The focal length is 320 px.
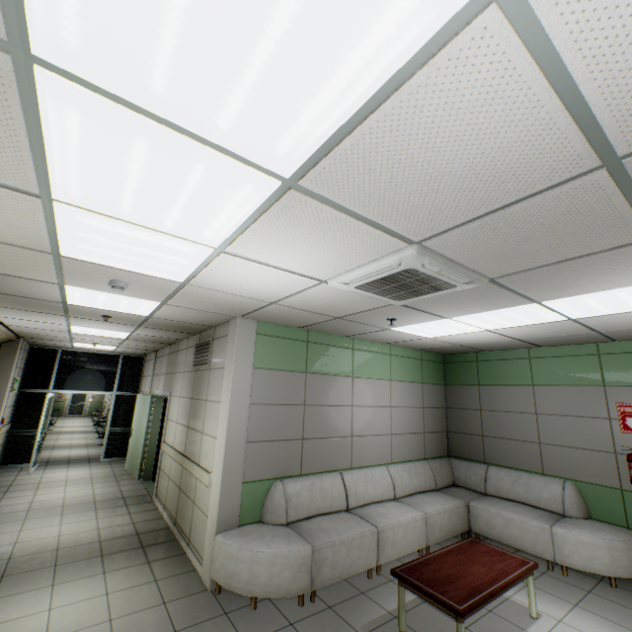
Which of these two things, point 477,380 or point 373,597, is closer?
point 373,597

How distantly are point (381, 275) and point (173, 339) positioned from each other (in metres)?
5.66

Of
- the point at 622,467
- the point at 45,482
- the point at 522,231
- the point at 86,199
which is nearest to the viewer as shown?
the point at 86,199

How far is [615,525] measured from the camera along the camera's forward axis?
4641 mm

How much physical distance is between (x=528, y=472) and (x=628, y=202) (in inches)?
223

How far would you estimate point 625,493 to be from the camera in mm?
4621

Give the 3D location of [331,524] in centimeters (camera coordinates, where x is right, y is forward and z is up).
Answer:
(20, 411, -271)

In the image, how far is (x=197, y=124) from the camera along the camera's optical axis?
4.09 ft

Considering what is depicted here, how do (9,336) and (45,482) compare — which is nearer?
(9,336)

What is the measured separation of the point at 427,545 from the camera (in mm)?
4746

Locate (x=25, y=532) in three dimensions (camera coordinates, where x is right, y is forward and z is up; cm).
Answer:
(-450, 489, -335)

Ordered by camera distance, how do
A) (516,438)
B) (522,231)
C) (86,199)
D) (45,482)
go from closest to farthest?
1. (86,199)
2. (522,231)
3. (516,438)
4. (45,482)

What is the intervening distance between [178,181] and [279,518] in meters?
4.15

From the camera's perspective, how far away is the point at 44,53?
100 cm

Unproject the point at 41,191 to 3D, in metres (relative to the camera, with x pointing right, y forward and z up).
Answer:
(-1.52, 1.75, 0.69)

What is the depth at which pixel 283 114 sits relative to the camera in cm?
118

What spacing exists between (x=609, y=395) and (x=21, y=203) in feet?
23.9

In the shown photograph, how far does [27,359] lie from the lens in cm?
900

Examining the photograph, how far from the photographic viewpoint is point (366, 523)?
14.1 ft

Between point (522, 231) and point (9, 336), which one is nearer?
point (522, 231)

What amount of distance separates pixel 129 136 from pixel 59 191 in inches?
29.0

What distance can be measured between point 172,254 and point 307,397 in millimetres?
3211

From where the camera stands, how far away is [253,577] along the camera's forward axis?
3.41 metres
